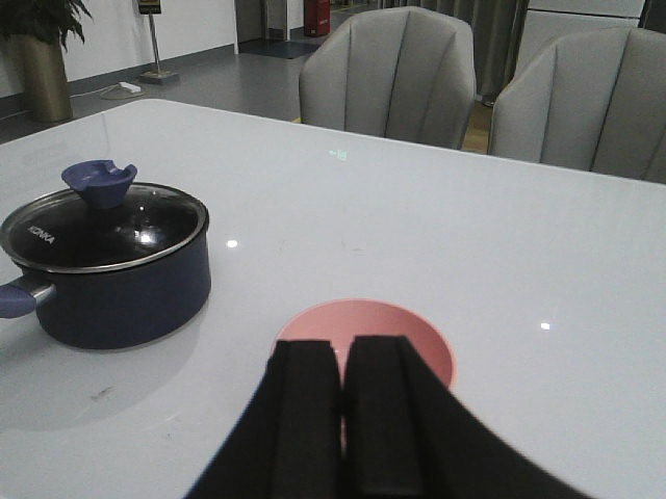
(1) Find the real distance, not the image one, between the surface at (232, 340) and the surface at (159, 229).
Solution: Around 12.0 cm.
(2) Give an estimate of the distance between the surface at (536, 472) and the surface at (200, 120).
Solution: Around 103.7 cm.
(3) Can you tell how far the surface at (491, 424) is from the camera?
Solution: Around 39.4 cm.
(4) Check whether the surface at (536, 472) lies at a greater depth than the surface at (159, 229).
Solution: No.
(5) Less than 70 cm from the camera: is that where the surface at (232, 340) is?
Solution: Yes.
